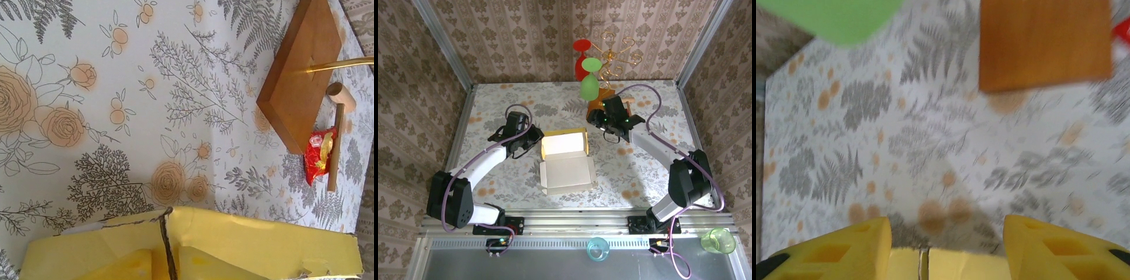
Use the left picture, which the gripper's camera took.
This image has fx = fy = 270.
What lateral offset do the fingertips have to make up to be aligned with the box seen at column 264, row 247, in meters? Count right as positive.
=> +0.045
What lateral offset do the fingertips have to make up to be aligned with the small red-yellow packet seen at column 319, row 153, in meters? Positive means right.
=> +0.237
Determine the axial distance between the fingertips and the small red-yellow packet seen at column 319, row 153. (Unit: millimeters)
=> 307
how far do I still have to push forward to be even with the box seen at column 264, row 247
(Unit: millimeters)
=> 26
